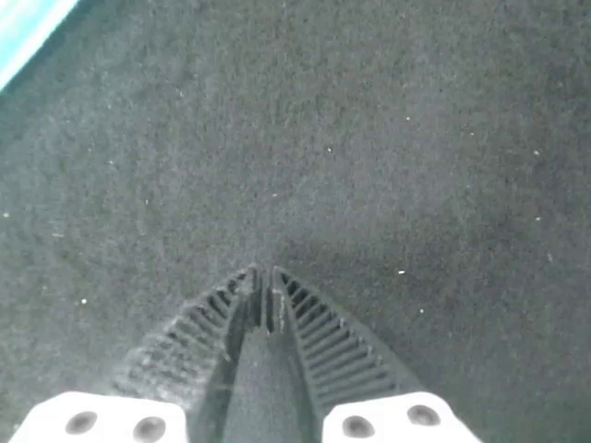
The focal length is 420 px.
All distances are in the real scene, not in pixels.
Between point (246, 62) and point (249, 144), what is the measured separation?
0.029 metres

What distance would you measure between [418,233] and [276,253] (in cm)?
4.8

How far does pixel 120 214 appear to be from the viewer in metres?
0.143

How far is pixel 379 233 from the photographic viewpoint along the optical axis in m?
0.140

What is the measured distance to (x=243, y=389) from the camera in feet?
0.451

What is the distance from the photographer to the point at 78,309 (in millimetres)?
142

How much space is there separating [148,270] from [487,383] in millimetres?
118

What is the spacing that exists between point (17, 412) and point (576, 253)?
19.4cm

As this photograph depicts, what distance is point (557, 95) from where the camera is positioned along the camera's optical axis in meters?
0.142

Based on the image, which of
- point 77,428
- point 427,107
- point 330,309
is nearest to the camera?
point 77,428

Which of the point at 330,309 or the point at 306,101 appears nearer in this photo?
the point at 330,309

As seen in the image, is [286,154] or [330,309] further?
[286,154]

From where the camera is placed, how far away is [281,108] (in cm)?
14.4

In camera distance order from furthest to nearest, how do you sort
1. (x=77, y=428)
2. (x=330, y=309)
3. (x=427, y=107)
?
(x=427, y=107), (x=330, y=309), (x=77, y=428)

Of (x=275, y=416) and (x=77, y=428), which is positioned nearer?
(x=77, y=428)

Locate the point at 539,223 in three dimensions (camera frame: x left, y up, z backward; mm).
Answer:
(-83, -3, -140)

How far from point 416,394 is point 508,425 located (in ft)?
0.262

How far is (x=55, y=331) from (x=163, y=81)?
9.3 cm

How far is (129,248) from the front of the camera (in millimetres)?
142

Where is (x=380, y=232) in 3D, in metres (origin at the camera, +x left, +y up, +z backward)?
(-0.030, -0.005, -0.140)

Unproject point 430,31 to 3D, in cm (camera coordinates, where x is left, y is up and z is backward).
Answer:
(-4.8, 6.3, -14.4)

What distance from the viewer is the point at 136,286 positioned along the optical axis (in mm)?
141

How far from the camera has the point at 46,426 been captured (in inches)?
2.73
